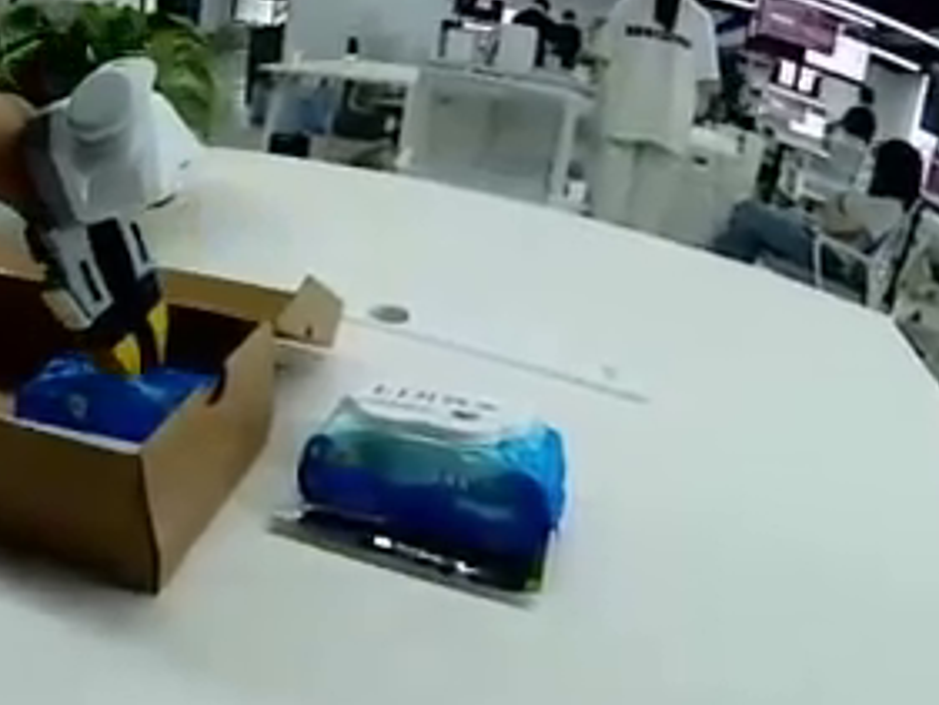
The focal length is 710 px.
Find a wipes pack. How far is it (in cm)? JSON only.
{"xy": [432, 482], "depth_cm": 38.0}
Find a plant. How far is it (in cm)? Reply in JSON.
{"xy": [88, 51], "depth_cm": 64.6}
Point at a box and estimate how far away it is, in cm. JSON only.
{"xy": [5, 452], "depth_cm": 32.7}
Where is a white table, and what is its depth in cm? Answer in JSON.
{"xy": [623, 676], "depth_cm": 33.3}
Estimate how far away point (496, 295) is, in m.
0.748
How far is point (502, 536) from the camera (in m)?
0.379
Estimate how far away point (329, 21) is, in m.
4.949
